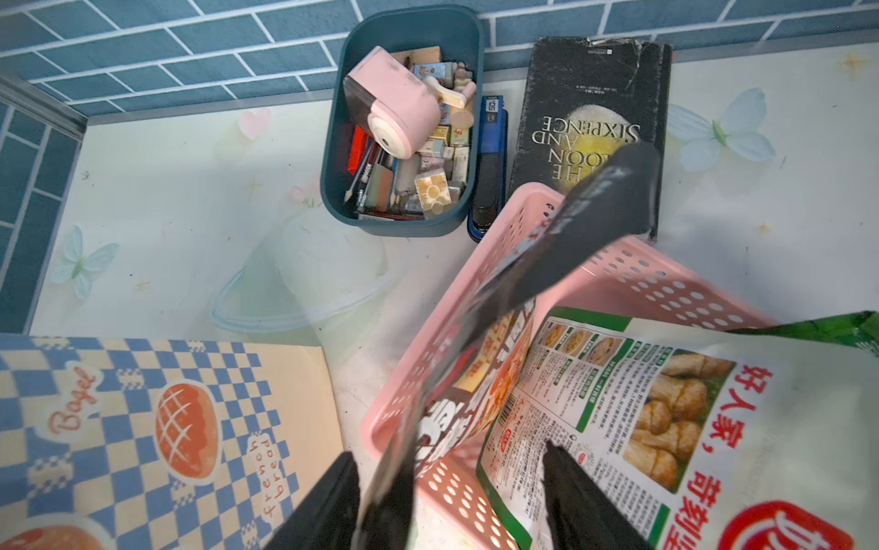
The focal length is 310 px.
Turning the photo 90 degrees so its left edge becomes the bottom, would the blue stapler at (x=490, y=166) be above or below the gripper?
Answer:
above
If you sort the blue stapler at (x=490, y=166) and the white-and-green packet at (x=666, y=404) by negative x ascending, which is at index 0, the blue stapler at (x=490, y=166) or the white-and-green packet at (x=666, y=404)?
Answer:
the white-and-green packet
